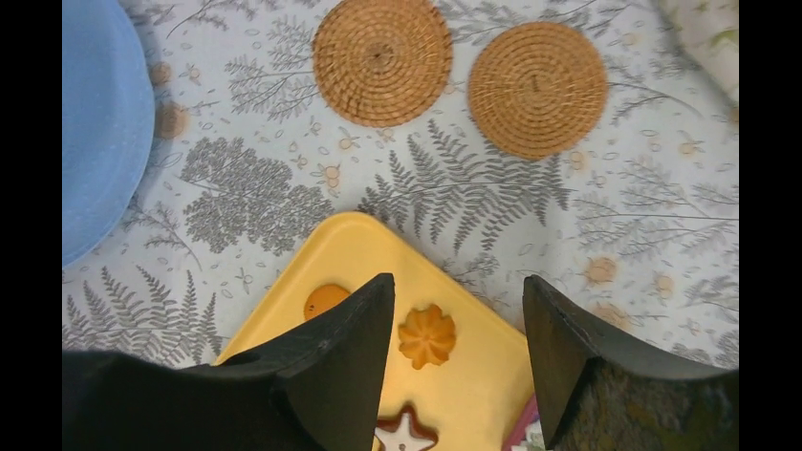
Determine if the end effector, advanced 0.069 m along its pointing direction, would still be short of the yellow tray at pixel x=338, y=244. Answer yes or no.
Yes
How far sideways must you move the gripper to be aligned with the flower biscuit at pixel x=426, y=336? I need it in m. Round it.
Left by 0.02 m
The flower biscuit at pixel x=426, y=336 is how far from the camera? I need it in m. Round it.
0.30 m
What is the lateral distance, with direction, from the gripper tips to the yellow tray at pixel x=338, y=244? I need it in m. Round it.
Left by 0.09 m
